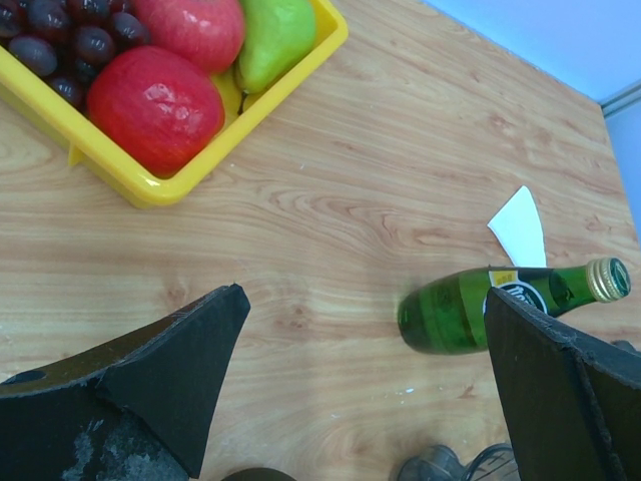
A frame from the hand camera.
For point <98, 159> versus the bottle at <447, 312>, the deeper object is the bottle at <447, 312>.
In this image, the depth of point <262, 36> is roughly 13.4in.
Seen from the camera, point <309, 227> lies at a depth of 14.7in.
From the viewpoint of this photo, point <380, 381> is 14.3in away.
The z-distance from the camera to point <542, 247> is 21.6in.
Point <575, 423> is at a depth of 3.2in.
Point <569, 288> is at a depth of 10.6in.
